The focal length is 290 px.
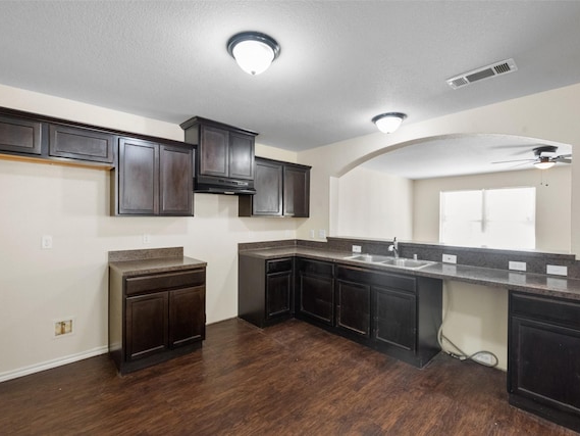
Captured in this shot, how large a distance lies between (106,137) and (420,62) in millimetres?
2738

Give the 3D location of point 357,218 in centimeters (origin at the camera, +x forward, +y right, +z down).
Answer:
(598, 138, 0)

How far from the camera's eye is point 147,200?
9.48 feet

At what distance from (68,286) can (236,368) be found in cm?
180

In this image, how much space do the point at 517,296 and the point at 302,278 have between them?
7.60ft

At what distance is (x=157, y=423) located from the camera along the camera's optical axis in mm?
1953

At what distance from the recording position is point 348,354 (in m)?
3.02

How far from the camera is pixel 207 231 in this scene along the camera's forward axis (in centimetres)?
374

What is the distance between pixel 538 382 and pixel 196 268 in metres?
2.96

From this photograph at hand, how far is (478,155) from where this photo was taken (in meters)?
5.04

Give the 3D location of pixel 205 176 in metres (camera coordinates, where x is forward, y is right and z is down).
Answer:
(3.25, -0.97, -0.48)

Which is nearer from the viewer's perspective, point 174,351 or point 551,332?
point 551,332

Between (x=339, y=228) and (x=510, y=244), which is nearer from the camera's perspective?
(x=339, y=228)

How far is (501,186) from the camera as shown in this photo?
668 cm

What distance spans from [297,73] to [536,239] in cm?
675

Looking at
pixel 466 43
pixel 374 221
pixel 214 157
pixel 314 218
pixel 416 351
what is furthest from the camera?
pixel 374 221

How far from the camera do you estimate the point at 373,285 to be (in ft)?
10.3

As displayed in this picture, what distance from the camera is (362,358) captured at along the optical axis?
9.65 feet

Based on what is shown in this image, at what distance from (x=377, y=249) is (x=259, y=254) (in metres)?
1.55

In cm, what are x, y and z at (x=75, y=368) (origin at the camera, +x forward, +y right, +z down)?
(262, -200, 140)

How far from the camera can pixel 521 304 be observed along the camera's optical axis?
2.22m

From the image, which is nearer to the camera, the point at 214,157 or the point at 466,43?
the point at 466,43

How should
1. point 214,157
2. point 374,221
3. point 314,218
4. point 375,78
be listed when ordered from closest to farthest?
point 375,78
point 214,157
point 314,218
point 374,221
